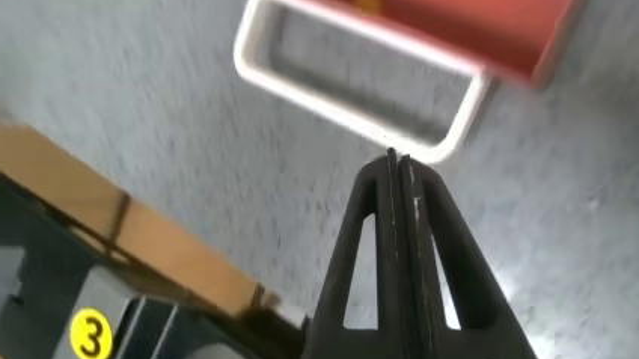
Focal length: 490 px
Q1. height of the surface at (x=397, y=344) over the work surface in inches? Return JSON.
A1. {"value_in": 8.1}

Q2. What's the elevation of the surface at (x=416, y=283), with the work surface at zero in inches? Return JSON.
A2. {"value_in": 7.7}

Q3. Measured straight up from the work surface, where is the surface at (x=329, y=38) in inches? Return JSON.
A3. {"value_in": 0.0}

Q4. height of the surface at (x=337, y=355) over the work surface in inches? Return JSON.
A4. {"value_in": 8.4}

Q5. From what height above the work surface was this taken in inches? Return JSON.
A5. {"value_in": 11.1}

